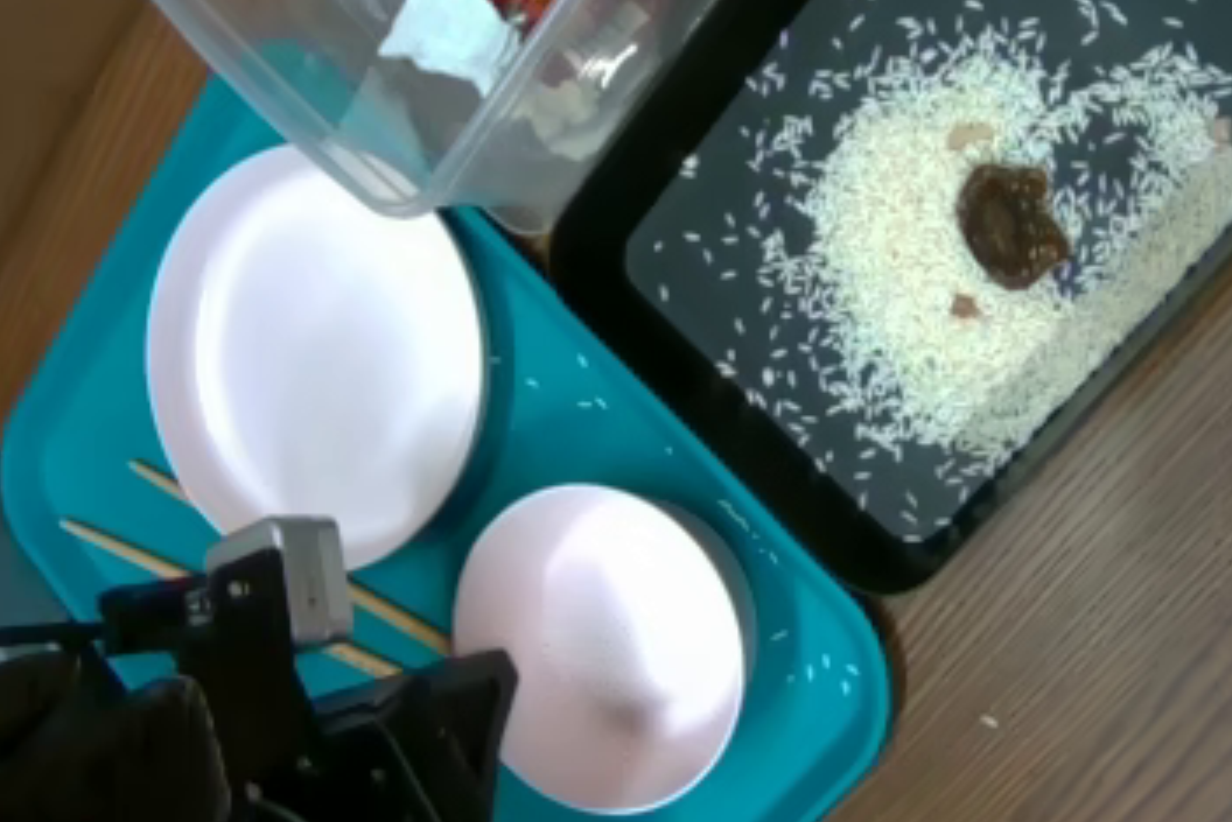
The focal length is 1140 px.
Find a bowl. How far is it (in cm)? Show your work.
Position in the image: (600, 592)
Edge pixels: (563, 802), (633, 499)
Apparent size = √((633 − 563)² + (802 − 499)²) = 311 px
Physical size ≈ 11.8 cm
Distance from the camera = focal length × physical size / apparent size = 1140 × 11.8 / 311 = 43.3 cm
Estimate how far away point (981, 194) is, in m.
0.40
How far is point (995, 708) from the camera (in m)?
0.41
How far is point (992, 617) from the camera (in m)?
0.41
